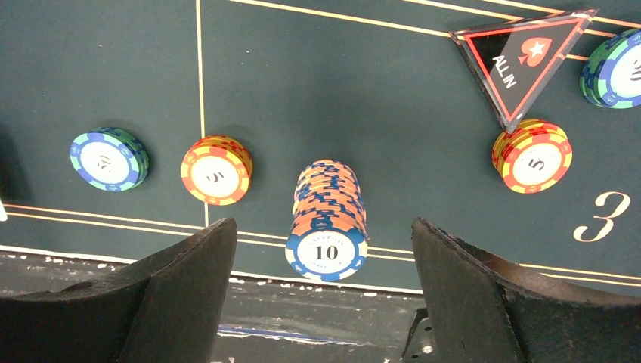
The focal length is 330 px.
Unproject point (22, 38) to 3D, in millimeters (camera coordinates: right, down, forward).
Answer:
(-163, -79, 174)

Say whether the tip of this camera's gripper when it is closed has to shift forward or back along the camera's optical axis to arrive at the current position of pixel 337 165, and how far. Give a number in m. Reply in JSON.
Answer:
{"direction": "forward", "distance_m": 0.058}

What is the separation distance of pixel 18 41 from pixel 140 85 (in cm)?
6.3

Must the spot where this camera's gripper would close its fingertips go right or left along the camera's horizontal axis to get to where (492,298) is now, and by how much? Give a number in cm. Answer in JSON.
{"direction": "right", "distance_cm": 4.2}

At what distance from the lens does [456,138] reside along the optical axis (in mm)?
204

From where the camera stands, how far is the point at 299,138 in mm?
204

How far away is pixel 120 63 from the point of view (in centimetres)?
18.1

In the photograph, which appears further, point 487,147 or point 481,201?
point 481,201

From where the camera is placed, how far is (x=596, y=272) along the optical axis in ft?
0.860

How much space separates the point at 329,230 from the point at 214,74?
11.0cm

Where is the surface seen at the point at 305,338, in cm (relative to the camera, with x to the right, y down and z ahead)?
(-1.9, 13.9, 29.8)

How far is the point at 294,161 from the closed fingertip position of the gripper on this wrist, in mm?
79

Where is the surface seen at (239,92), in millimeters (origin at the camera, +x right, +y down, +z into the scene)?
(-50, -54, 189)

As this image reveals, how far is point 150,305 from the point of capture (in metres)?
0.077

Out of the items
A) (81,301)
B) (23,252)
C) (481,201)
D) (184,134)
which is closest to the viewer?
(81,301)

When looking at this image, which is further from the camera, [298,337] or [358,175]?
[298,337]

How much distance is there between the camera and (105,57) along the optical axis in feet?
0.589

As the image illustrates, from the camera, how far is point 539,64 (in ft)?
0.569

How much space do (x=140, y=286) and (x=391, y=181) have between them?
0.559 feet

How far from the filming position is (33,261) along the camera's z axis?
0.255 meters

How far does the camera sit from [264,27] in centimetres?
17.2

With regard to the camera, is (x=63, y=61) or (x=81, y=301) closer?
(x=81, y=301)

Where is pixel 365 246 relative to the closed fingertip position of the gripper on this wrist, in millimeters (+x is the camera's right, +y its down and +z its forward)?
(21, 3, 12)

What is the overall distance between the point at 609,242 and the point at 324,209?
234 mm

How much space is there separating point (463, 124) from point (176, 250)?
0.566 feet

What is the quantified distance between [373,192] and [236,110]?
0.102 meters

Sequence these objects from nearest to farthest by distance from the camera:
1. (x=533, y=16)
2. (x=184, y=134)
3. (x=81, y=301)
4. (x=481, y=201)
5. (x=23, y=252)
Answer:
(x=81, y=301), (x=533, y=16), (x=184, y=134), (x=481, y=201), (x=23, y=252)
